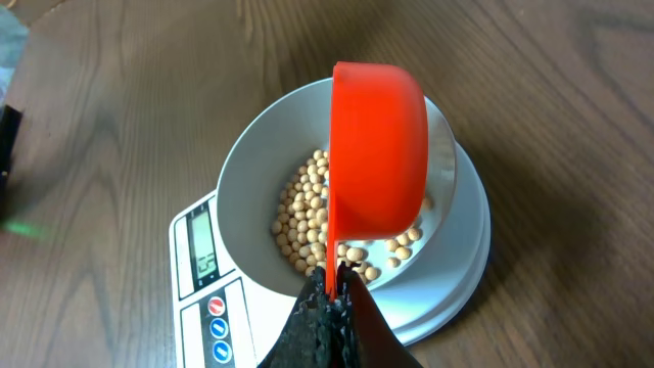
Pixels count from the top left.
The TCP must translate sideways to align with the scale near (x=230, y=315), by 6 centimetres left.
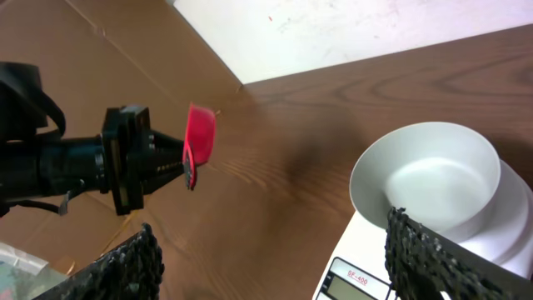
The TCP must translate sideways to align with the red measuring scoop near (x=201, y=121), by 7 centimetres left.
